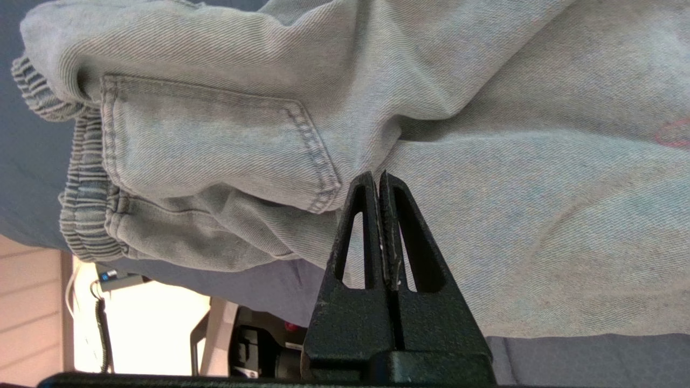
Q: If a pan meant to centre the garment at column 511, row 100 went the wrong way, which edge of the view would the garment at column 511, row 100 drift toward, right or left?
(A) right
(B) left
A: A
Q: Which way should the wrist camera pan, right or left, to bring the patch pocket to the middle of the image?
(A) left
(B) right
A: A
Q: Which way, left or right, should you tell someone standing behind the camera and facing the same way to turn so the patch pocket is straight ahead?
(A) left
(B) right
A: A
